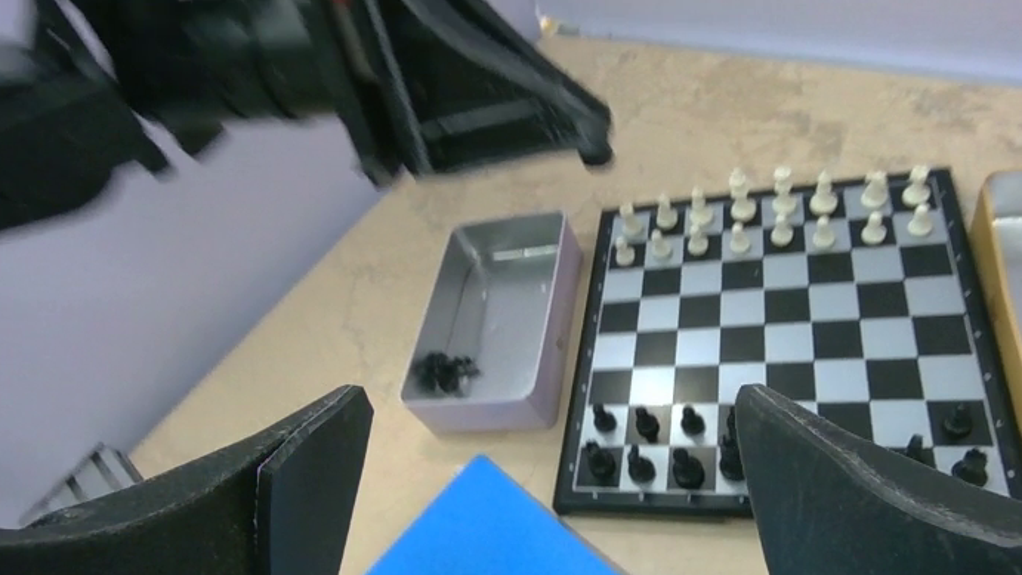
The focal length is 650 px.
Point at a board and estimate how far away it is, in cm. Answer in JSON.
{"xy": [848, 322], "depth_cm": 44.1}
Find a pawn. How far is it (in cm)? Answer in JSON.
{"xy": [821, 240], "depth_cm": 48.4}
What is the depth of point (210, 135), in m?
0.292
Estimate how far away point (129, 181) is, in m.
0.578
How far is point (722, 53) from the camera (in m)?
0.697
